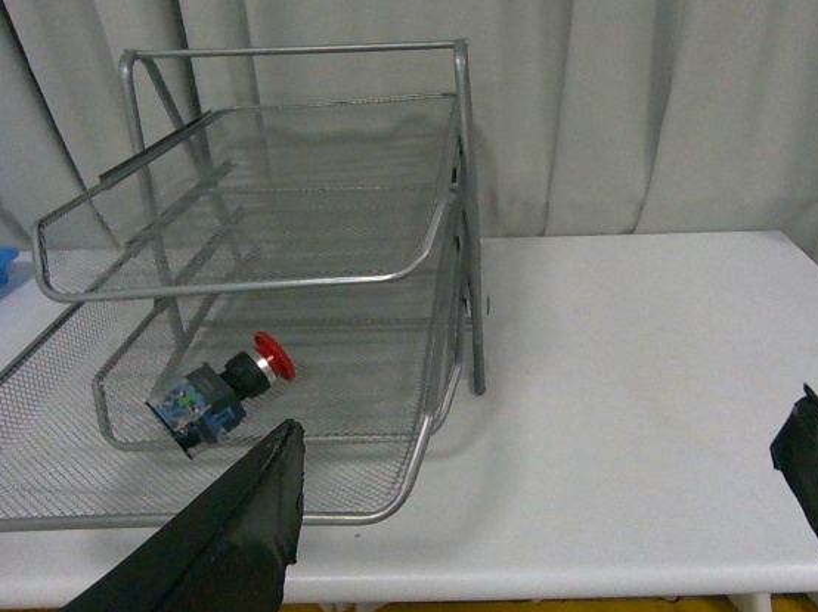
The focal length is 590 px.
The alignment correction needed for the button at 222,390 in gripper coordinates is 15.6 centimeters to the left and 15.3 centimeters down.
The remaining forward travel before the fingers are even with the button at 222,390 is 19.2 centimeters.
